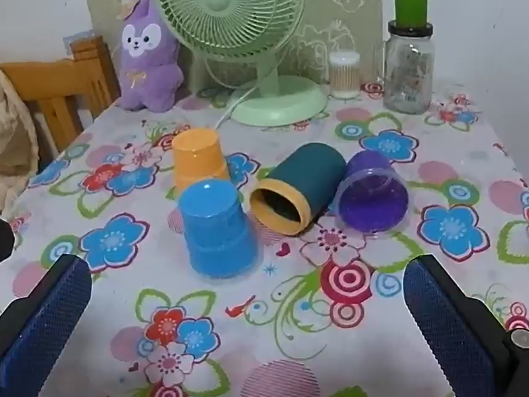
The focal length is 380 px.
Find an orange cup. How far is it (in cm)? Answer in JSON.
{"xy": [197, 159], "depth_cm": 39.9}
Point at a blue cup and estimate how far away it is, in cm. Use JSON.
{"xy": [217, 234], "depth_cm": 31.2}
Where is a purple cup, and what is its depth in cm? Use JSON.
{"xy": [372, 191], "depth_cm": 36.0}
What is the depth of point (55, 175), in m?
0.545
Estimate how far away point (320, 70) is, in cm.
70.6
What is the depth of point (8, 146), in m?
0.761
